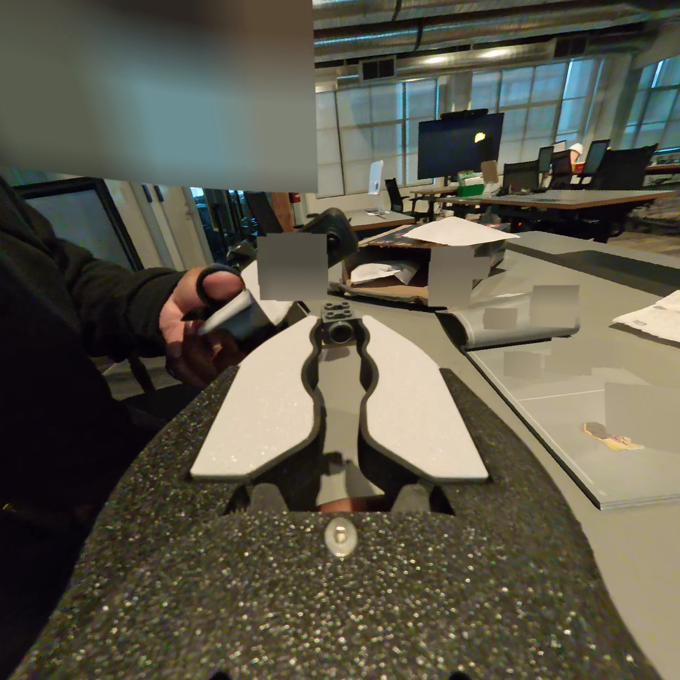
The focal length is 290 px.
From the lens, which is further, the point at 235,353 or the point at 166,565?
the point at 235,353

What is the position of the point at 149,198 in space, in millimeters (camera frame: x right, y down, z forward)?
(-1829, -1356, 2741)

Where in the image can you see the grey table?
[509, 418]

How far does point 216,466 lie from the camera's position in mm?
64

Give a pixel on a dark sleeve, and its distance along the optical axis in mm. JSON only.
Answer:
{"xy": [126, 309], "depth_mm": 280}

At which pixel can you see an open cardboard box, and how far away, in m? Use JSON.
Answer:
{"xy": [390, 272], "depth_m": 0.554}

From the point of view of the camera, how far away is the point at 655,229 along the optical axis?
380.6 cm

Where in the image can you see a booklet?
[515, 323]

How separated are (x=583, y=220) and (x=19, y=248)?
3.127 meters

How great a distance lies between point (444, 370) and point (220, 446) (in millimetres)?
70

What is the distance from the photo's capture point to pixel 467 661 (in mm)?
38

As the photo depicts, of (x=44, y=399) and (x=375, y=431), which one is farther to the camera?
(x=44, y=399)

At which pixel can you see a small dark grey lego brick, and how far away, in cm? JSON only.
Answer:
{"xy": [339, 331], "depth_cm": 13.0}

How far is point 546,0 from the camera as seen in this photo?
3.800 meters

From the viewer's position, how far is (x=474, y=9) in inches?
148.04

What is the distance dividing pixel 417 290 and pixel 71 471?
0.502 meters

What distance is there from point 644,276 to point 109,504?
2.329 feet

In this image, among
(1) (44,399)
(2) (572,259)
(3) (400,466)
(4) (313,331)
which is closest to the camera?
(3) (400,466)

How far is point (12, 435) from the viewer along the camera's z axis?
0.167m

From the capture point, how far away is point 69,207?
633 millimetres

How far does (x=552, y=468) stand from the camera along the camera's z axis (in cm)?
19.9

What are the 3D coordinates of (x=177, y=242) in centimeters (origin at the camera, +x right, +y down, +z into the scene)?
(-187.1, -112.3, 329.5)
